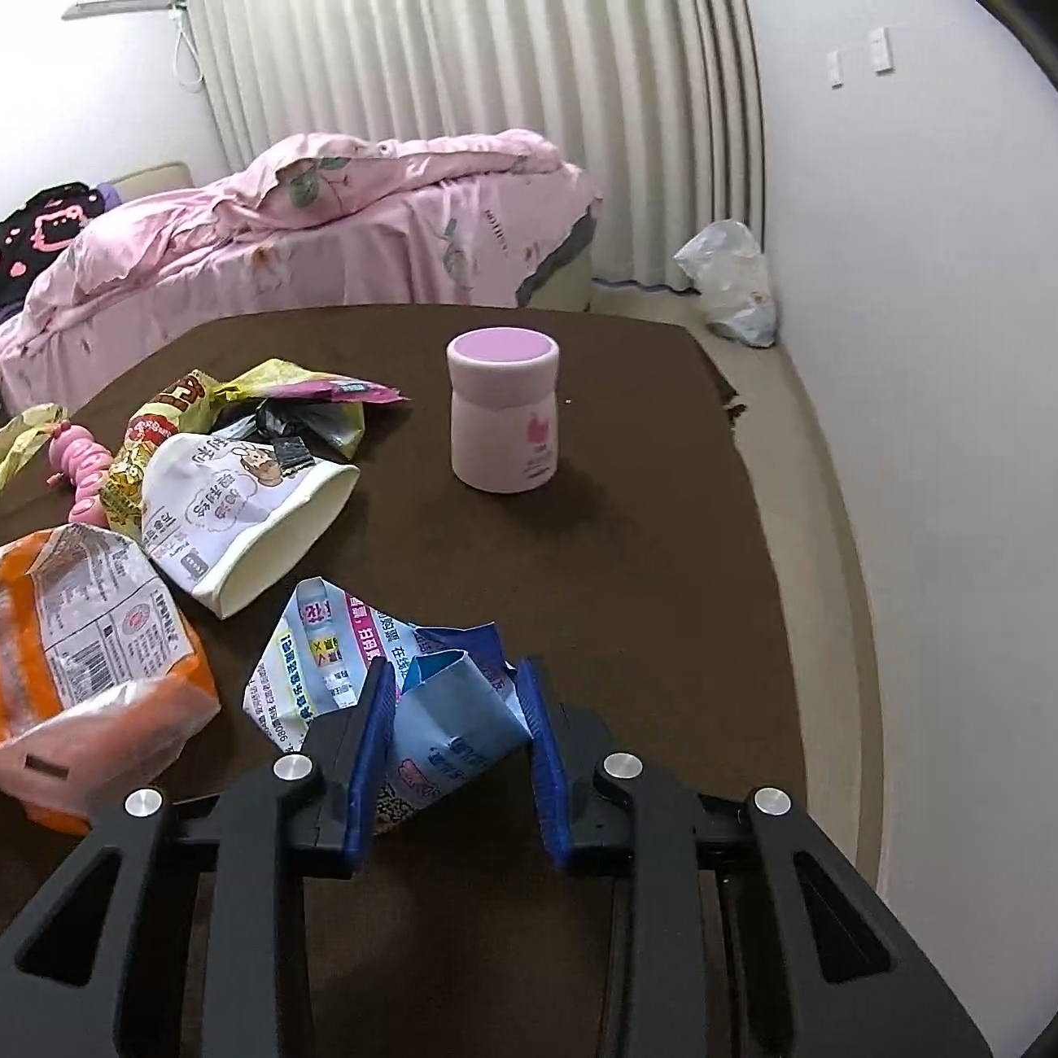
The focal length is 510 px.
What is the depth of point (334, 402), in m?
0.26
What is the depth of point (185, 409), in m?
0.26
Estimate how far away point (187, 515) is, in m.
0.20
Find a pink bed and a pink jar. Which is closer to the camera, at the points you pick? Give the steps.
Pink bed: pixel (333, 219), depth ~ 50.6 cm
Pink jar: pixel (502, 415), depth ~ 20.8 cm
Depths: 20.8 < 50.6
Answer: pink jar
